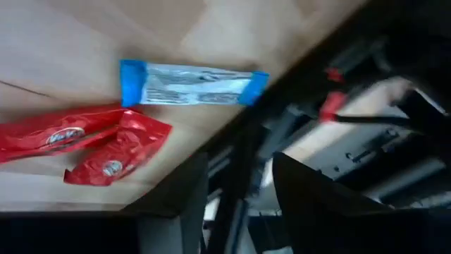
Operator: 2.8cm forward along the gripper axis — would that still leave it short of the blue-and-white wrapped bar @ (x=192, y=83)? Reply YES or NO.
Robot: YES
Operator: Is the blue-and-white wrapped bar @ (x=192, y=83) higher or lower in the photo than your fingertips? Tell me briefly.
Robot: The blue-and-white wrapped bar @ (x=192, y=83) is higher in the photo.
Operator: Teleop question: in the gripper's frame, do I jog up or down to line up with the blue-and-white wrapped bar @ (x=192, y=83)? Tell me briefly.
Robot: The gripper should go up.
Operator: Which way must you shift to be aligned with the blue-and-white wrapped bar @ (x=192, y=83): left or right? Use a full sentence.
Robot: With respect to the fingers, the blue-and-white wrapped bar @ (x=192, y=83) is located on the left.
